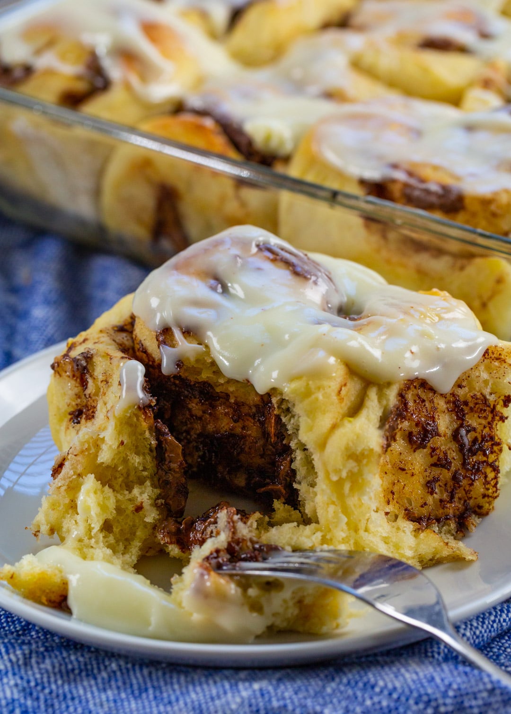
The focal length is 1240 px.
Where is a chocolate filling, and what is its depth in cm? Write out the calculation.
Position in the image: (224, 433)
Endpoints: (136, 348), (296, 498)
Size in pixels = √((296 − 136)² + (498 − 348)²) = 219 px
Physical size ≈ 4.7 cm
Distance = focal length × physical size / size in pixels = 1240 × 4.7 / 219 = 26.6 cm
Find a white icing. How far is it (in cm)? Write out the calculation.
Position in the image: (304, 315)
Endpoints: (141, 286), (493, 343)
Size in pixels = √((493 − 141)² + (343 − 286)²) = 357 px
Physical size ≈ 7.4 cm
Distance = focal length × physical size / size in pixels = 1240 × 7.4 / 357 = 25.7 cm
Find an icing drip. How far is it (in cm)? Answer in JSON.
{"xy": [132, 387], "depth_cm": 25.8}
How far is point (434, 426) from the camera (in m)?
0.26
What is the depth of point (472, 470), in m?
0.27
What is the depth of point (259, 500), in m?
0.27
